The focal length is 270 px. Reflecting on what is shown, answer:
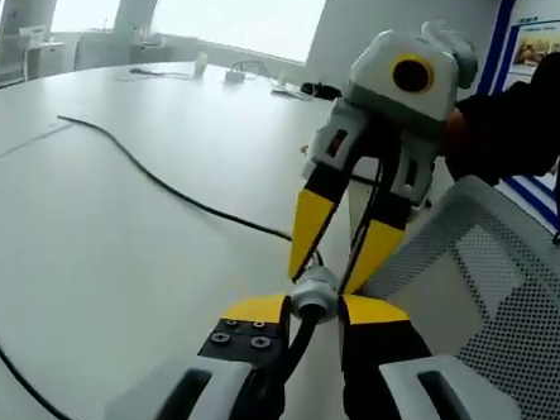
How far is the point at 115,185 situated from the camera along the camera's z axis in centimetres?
31.4

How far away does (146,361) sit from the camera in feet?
0.512

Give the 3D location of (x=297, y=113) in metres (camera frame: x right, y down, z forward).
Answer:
(0.062, -0.359, 0.950)

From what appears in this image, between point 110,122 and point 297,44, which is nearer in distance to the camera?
point 110,122

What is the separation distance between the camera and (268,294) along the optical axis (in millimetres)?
244

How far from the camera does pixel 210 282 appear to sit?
238 millimetres

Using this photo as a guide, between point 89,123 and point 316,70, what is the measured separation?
6.589 feet

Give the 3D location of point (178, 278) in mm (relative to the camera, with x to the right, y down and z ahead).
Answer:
(-94, 65, 231)

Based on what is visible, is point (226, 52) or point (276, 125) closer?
point (276, 125)

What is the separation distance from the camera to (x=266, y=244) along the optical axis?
30.4 cm

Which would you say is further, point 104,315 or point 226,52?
point 226,52

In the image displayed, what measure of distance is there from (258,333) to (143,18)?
3266 mm

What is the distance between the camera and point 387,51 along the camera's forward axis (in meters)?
0.134

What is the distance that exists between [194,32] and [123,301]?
2.748 metres

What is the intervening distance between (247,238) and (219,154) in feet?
0.736

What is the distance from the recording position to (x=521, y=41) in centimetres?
98.5

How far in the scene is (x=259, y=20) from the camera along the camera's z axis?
6.434ft

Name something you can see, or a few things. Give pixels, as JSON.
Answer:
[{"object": "white mesh chair", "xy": [512, 313]}]
